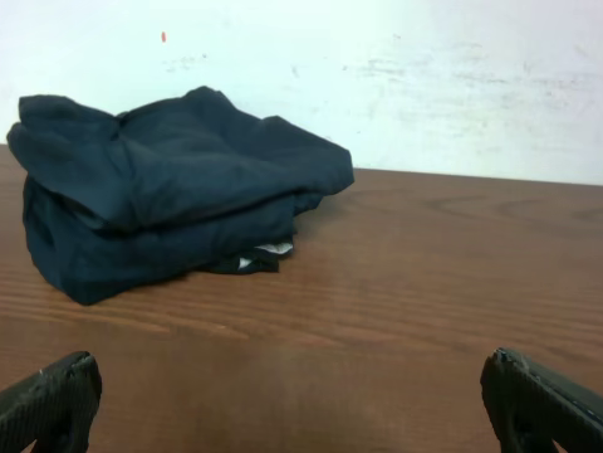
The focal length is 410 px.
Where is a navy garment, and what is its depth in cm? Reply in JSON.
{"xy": [171, 184], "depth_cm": 29.4}
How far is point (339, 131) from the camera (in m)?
0.59
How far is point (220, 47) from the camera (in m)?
0.54
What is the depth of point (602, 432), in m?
0.06
